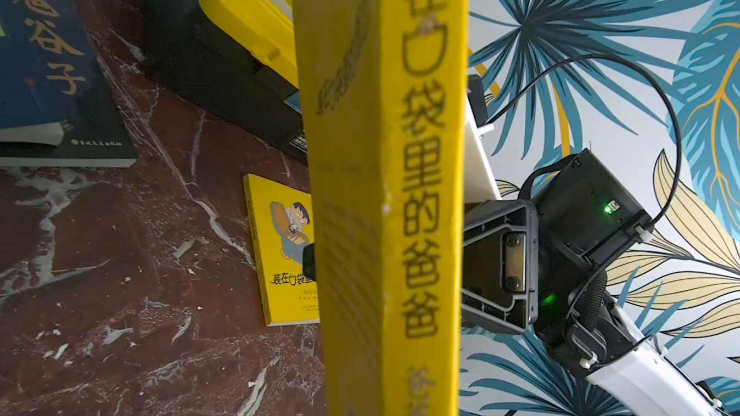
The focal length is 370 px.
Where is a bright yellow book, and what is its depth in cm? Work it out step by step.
Position in the image: (281, 206)
Edges: (276, 183), (296, 323)
Apparent span = √((296 - 276)² + (323 - 183)²) = 141 px
True span ≈ 21.0 cm
Distance from the camera = focal length · true span / apparent span = 370 · 21.0 / 141 = 55.1 cm
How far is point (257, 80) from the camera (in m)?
0.491
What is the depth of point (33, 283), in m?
0.293
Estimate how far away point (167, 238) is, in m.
0.404
